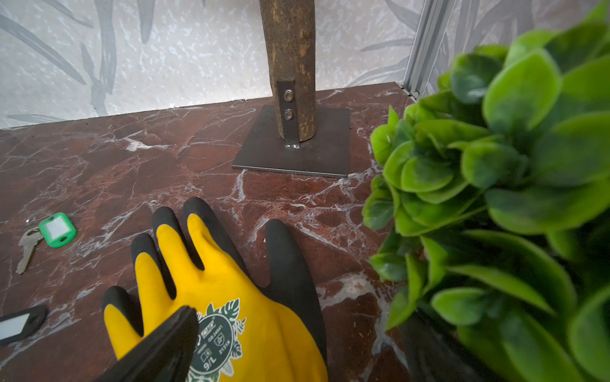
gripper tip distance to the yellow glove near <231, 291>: 6.4 centimeters
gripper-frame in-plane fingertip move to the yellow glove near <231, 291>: 4.4 centimeters to the left; 2.8 centimeters down
